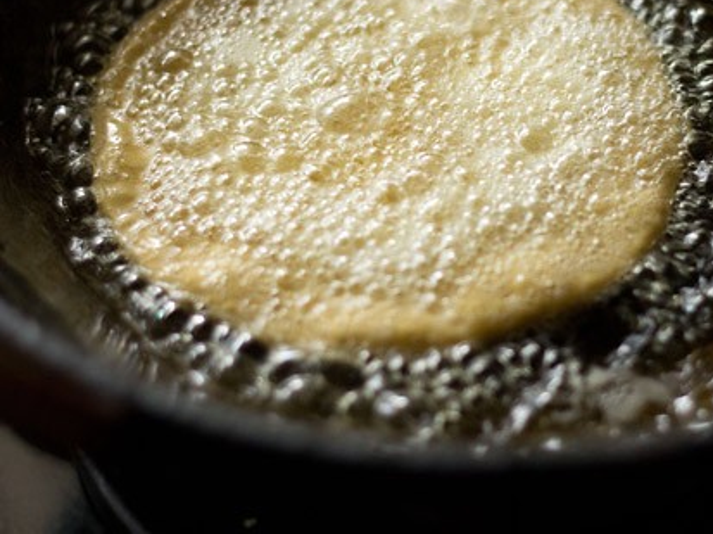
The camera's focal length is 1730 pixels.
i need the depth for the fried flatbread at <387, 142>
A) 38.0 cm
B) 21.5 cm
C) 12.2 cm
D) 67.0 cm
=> A)
